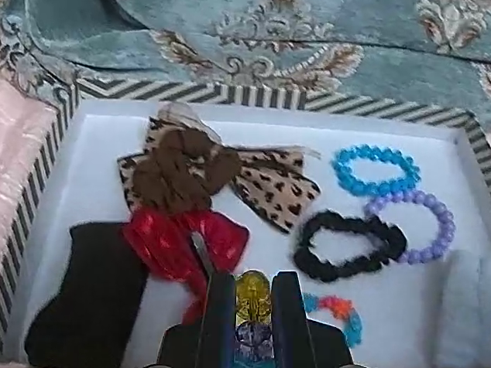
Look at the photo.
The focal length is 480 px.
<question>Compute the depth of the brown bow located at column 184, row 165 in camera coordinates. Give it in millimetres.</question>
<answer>302 millimetres</answer>
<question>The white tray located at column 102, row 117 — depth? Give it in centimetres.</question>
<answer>36.6 centimetres</answer>
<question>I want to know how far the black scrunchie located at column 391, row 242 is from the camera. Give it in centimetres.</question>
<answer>29.5 centimetres</answer>
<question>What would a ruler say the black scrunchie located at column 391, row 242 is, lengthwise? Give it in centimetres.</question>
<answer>6.6 centimetres</answer>
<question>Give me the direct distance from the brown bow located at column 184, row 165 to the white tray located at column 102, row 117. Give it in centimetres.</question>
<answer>10.7 centimetres</answer>
